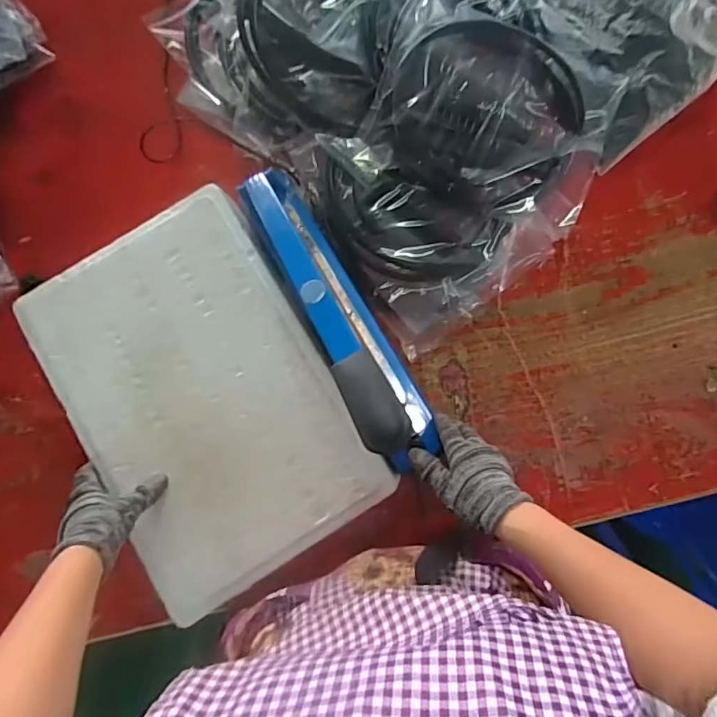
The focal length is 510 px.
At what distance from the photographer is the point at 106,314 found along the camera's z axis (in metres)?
0.619

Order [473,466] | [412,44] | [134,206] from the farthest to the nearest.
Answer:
1. [134,206]
2. [412,44]
3. [473,466]

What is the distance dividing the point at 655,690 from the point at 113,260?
0.673 m

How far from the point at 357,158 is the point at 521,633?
52.1 centimetres

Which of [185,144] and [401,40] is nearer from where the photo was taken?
[401,40]

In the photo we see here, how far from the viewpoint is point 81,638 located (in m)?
0.447

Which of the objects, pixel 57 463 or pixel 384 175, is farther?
pixel 57 463

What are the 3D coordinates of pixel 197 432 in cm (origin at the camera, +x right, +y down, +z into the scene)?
(-17.9, 8.1, 60.2)

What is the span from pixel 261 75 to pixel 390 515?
0.558m

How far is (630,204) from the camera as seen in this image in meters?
0.619

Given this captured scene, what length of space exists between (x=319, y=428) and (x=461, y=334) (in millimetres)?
210

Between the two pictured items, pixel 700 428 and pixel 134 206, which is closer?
pixel 700 428

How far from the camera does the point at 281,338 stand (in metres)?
0.595

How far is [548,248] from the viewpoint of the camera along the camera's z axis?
0.622 meters

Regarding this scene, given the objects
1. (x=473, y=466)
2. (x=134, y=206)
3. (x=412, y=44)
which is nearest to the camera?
(x=473, y=466)

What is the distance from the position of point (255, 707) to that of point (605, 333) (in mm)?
535

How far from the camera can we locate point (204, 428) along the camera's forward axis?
601 millimetres

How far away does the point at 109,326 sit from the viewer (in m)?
0.618

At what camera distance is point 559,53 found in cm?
59.7

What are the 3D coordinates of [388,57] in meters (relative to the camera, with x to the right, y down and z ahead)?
(0.037, -0.360, 0.576)

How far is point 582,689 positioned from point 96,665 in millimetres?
619

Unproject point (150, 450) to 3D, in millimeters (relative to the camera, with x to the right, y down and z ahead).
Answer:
(-231, 100, 609)

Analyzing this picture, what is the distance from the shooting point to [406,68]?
0.574 metres
